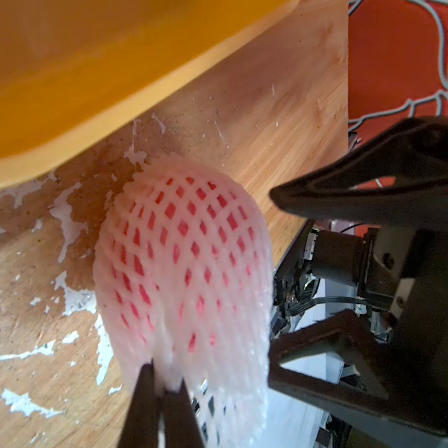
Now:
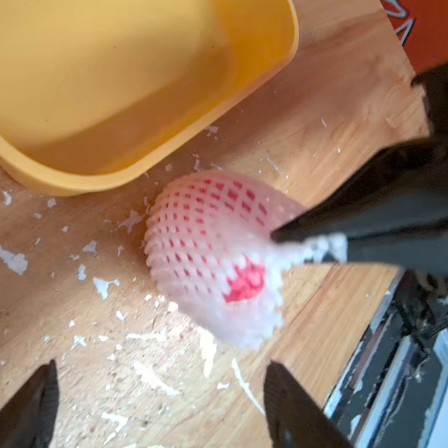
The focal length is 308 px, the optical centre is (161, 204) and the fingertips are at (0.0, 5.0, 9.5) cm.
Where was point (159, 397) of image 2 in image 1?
[33, 425]
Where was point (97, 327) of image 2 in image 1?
out of view
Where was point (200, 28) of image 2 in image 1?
out of view
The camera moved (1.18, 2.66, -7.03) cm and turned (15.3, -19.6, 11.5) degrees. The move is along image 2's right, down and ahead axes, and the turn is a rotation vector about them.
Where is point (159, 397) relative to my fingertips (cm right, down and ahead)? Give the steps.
Match in image 1: (33, 425)
Lens distortion: small
Without the rotation = (33, 425) rotated by (-15.3, 19.6, -11.5) degrees = (190, 578)
Parallax in y = 578 - 397 = 181 px
Pixels from centre = 578 - 204 = 374 px
Depth = (focal length · move down - pixels from centre · move ahead) / parallax = (308 · 2.66 - 374 · (-7.03)) / 181 = (819.28 - (-2629.22)) / 181 = 3448.5 / 181 = 19.1 cm
Right of the camera ≈ -0.2 cm
Down from the camera ≈ 11.3 cm
Offset = (right, down, depth) - fingertips = (-0.2, 11.3, 19.1) - (0.0, 5.0, 9.5) = (-0.2, 6.3, 9.6) cm
Would closing now pinch that exact spot? no
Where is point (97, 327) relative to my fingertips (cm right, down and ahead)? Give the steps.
Match in image 1: out of view, so can't triangulate
Depth ≈ 18.4 cm
Right of the camera ≈ -3.8 cm
Down from the camera ≈ 6.9 cm
Offset = (right, down, depth) - fingertips = (-3.8, 6.9, 18.4) - (0.0, 5.0, 9.5) = (-3.8, 1.9, 8.9) cm
Would closing now pinch that exact spot? no
